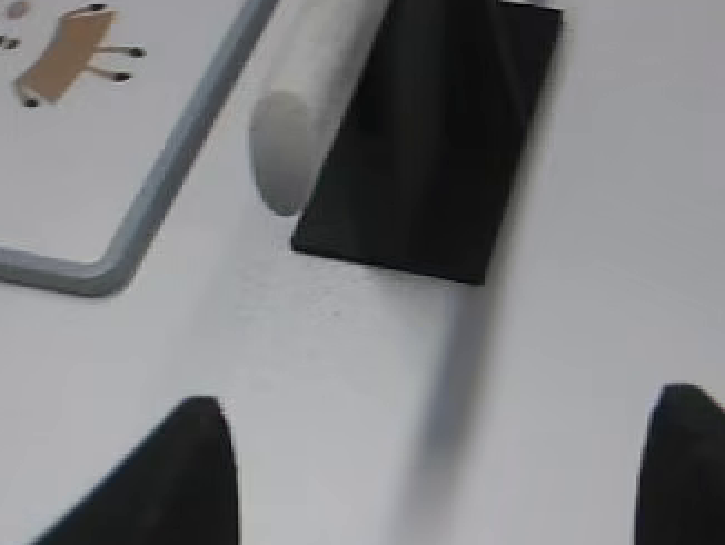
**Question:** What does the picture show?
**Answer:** A gripper's dark fingers are over a white surface with a flat black rectangular piece, a pale rounded object and part of a grey-edged white board or tray.

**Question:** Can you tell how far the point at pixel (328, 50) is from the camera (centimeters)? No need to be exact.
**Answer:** 28

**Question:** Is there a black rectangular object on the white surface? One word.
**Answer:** Yes

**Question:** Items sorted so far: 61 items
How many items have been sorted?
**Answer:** 61 items have been sorted so far.

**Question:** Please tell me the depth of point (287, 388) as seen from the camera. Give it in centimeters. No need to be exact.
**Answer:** 40

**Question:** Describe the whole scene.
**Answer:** A white surface holds a flat black rectangular piece with a pale, rounded object beside it. At the upper left is part of a white item with a grey rim and a brown cartoon-like figure on it. Two dark gripper fingers show at the bottom corners.

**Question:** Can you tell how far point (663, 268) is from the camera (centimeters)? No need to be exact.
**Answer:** 41

